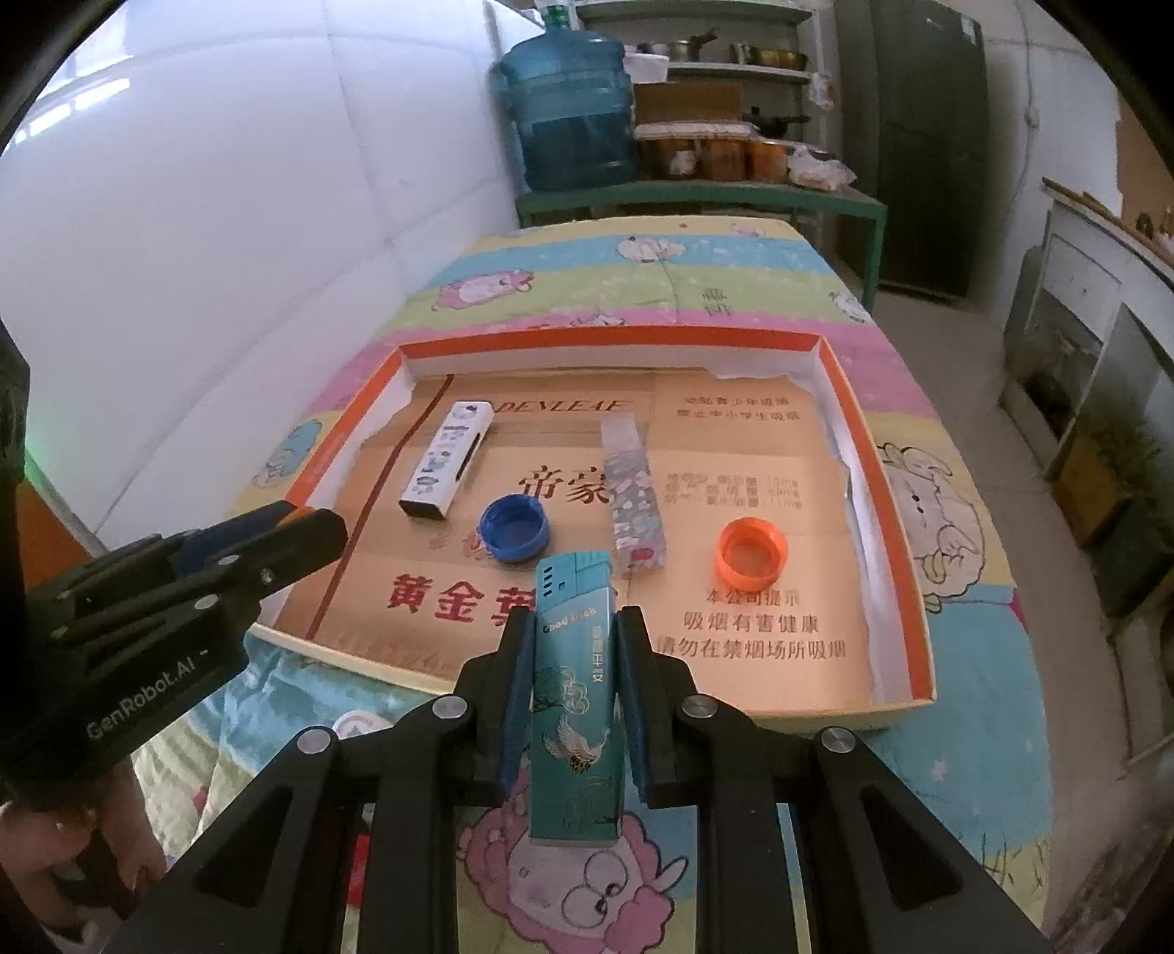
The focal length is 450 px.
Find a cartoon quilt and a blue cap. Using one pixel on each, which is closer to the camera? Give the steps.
Cartoon quilt: pixel (719, 286), depth ≈ 37.7 cm
Blue cap: pixel (515, 531), depth ≈ 20.6 cm
Comparison: 20.6 < 37.7
Closer: blue cap
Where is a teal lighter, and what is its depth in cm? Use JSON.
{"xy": [577, 737], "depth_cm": 10.1}
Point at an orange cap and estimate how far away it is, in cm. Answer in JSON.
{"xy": [752, 548], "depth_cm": 18.2}
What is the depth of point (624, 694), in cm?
9.7
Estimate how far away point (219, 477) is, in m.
0.264
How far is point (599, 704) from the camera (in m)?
0.105
